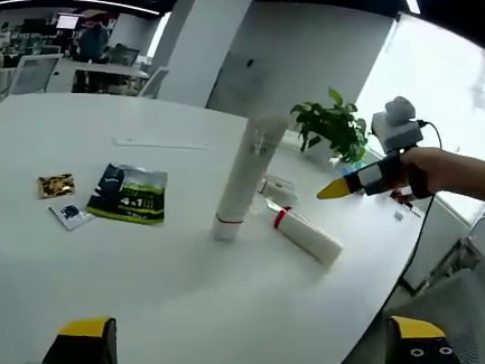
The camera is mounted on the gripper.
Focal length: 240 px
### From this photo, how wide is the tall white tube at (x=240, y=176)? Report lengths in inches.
1.6 inches or so.

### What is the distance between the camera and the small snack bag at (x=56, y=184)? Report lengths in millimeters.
Looks like 272 millimeters.

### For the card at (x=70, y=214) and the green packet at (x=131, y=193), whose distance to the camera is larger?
The green packet.

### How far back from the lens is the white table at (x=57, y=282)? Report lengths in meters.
Somewhere near 0.171 meters.

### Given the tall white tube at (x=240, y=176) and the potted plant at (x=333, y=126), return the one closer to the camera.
The tall white tube is nearer.

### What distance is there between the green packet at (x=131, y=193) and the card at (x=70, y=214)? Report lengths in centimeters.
About 11.0 centimeters, straight-line.

